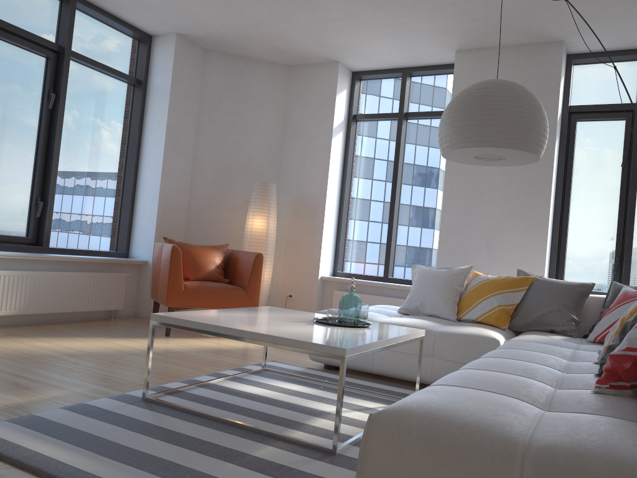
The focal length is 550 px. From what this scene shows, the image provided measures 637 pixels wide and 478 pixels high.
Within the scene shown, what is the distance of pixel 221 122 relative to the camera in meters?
6.23

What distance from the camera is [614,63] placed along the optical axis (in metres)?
5.27

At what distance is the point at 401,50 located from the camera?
5.66 m

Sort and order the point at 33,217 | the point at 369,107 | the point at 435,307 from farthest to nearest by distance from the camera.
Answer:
the point at 369,107, the point at 33,217, the point at 435,307

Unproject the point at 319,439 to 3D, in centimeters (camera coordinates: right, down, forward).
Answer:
(0, 88, 243)

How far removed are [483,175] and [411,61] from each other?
5.11 ft

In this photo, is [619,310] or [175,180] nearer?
[619,310]

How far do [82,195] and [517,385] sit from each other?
4.75 metres

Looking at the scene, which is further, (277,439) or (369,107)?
(369,107)

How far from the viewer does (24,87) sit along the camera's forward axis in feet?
15.9

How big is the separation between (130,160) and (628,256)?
196 inches

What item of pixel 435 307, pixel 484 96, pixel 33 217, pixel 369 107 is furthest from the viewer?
pixel 369 107

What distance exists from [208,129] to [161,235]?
4.35 ft

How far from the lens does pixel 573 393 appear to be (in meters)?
1.90

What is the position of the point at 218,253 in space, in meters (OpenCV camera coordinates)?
(-0.98, 0.14, 5.39)

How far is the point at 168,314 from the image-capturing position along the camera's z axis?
9.16ft

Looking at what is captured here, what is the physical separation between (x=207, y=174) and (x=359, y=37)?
2206mm

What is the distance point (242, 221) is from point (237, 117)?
1.18 m

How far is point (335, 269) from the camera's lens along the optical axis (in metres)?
6.36

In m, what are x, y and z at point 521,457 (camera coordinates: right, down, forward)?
(0.48, 0.52, 1.30)

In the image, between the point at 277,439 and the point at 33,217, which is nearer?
the point at 277,439

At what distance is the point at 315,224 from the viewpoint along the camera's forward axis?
242 inches

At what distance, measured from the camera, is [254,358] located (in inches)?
164
